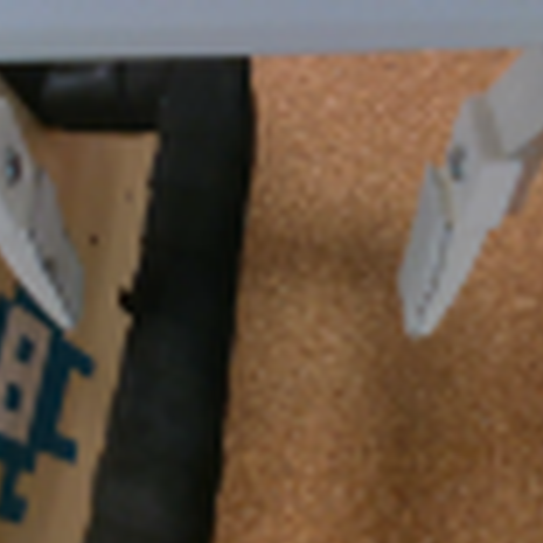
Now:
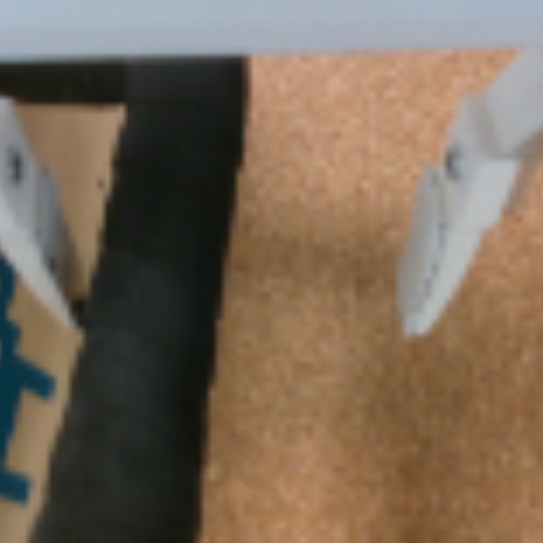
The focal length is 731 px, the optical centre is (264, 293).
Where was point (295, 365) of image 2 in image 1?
[300, 350]
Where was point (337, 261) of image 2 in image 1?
[335, 258]
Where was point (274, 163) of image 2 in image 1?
[279, 172]
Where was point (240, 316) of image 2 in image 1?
[250, 308]
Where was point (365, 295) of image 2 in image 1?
[360, 288]
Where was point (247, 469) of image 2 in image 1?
[258, 441]
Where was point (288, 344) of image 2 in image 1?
[293, 332]
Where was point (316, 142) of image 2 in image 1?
[316, 152]
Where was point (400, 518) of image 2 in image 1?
[391, 479]
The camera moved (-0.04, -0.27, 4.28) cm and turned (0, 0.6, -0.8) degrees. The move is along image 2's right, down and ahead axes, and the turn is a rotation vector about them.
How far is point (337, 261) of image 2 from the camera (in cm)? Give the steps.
Same point in image 1: (335, 258)
Lens distortion: small
Corrected for the turn = (335, 258) rotated by (0, -0.6, 0.8) degrees = (328, 259)
Disparity in x = 328 - 337 = -9 px, too small to triangulate
Depth by eye ≈ 32.3 cm
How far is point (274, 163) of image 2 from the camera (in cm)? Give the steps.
Same point in image 1: (279, 172)
Lens distortion: small
Corrected for the turn = (279, 172) rotated by (0, -0.6, 0.8) degrees = (273, 172)
Disparity in y = 172 - 163 = 9 px, too small to triangulate
Depth by eye ≈ 35.4 cm
